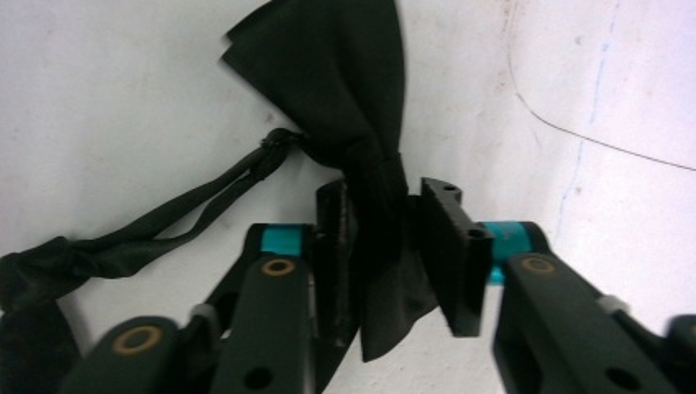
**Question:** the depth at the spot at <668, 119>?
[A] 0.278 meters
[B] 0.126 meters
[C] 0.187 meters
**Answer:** B

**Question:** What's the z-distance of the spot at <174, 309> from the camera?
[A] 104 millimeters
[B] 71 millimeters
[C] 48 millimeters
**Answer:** A

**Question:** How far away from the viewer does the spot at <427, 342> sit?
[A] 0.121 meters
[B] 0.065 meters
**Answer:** A

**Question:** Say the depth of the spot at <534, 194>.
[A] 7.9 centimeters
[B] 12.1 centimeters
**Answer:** B

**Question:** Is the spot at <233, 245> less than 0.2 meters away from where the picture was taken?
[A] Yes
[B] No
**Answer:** A

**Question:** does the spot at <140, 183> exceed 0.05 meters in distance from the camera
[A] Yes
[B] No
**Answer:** A

